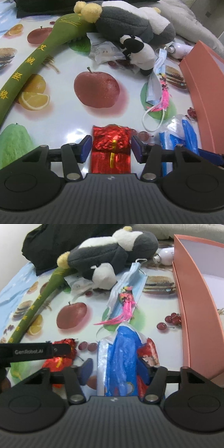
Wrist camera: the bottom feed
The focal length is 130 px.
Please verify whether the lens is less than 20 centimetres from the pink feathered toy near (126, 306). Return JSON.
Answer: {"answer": false}
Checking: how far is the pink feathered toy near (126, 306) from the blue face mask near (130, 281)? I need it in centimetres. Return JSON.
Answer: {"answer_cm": 7.7}
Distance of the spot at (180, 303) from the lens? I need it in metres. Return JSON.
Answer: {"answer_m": 0.234}
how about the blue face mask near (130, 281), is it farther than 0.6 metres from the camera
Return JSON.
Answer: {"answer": false}
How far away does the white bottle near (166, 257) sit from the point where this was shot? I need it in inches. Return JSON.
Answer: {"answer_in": 12.1}
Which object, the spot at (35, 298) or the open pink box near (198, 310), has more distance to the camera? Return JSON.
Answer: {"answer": "spot at (35, 298)"}
